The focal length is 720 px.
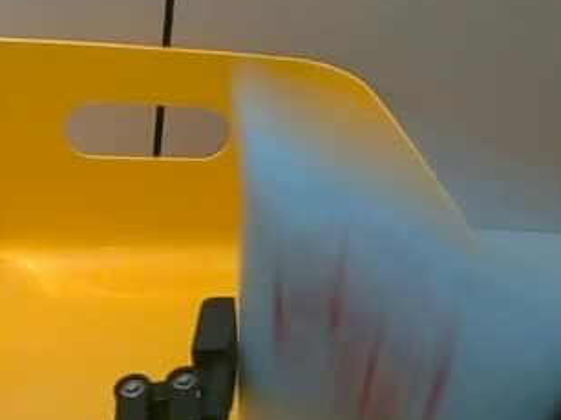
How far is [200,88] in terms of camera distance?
34.6 cm

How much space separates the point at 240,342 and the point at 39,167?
8.75 inches

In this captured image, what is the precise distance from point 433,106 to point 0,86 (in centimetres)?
22.8

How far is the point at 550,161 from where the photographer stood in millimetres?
438

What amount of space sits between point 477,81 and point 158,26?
178mm

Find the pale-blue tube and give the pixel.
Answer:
(375, 291)

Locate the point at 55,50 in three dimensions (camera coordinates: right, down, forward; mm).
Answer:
(-99, -71, 321)

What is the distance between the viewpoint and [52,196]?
0.363 m

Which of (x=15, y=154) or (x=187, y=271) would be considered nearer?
(x=15, y=154)

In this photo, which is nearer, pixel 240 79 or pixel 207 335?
pixel 207 335

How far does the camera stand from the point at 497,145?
0.428 metres

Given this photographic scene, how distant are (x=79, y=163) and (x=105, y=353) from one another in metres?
0.092

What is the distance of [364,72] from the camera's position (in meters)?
0.389

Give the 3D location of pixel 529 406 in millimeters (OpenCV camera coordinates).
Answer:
(48, 38, 138)

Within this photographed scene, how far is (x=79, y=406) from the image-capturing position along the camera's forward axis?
0.312m

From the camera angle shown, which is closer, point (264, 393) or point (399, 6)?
point (264, 393)

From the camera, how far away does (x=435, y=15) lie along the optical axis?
373 mm

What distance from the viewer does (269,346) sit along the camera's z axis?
6.21 inches
